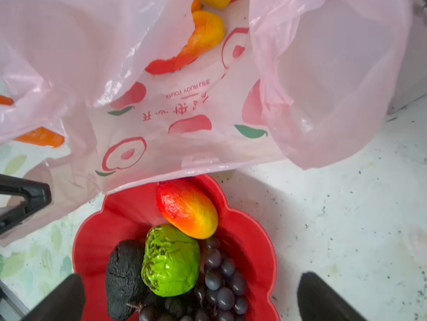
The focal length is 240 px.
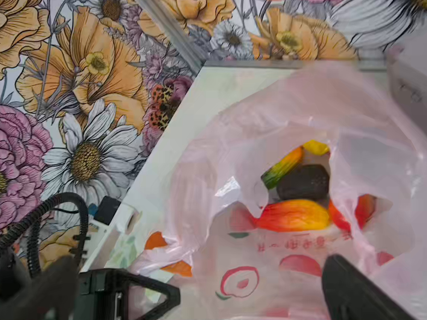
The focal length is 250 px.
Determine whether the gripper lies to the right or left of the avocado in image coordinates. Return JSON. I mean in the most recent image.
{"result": "left"}
